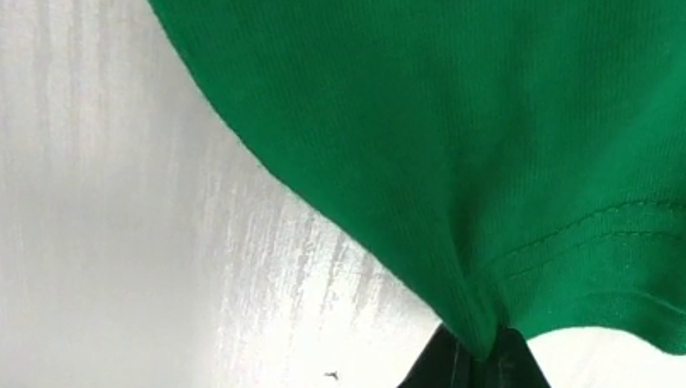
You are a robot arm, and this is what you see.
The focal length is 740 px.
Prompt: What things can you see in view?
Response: A green cloth, black gripper tips, a pale shiny surface and a small dark speck.

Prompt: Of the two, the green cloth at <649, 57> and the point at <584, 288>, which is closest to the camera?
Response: The green cloth at <649, 57>.

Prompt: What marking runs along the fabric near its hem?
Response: Two curved, roughly parallel lines of stitching run along it.

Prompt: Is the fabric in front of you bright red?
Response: No, it's green.

